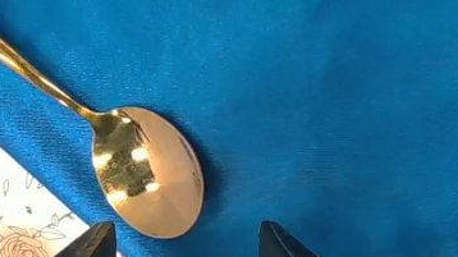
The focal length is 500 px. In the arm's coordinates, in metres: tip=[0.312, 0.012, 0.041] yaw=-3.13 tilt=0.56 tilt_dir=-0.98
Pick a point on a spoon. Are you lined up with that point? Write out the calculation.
Spoon: at (133, 164)
Spot straight below the gripper: (201, 211)
Gap right in the image ~ -0.023 m
Gap up in the image ~ 0.014 m
Image right, in the arm's axes = (cos(yaw), sin(yaw)) = (cos(-3.13), sin(-3.13)) = (-1.000, -0.012)
Image up, in the arm's axes = (-sin(yaw), cos(yaw)) = (0.012, -1.000)
Move = gap right * image right + gap up * image up = -0.023 * (-1.000, -0.012) + 0.014 * (0.012, -1.000) = (0.023, -0.014) m
Goal = tip + move = (0.312, 0.012) + (0.023, -0.014) = (0.335, -0.002) m
Length of the move = sqrt(0.023**2 + (-0.014)**2) = 0.027 m
Lined up (within 0.02 m)? 0.027 >= 0.02, so no
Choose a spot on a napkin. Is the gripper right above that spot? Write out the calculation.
Napkin: at (370, 49)
Spot straight below the gripper: (201, 211)
Gap right in the image ~ 0.044 m
Gap up in the image ~ 0.053 m
Image right, in the arm's axes = (cos(yaw), sin(yaw)) = (cos(-3.13), sin(-3.13)) = (-1.000, -0.012)
Image up, in the arm's axes = (-sin(yaw), cos(yaw)) = (0.012, -1.000)
Move = gap right * image right + gap up * image up = 0.044 * (-1.000, -0.012) + 0.053 * (0.012, -1.000) = (-0.043, -0.054) m
Goal = tip + move = (0.312, 0.012) + (-0.043, -0.054) = (0.269, -0.042) m
Length of the move = sqrt((-0.043)**2 + (-0.054)**2) = 0.069 m
Lined up (within 0.02 m)? 0.069 >= 0.02, so no
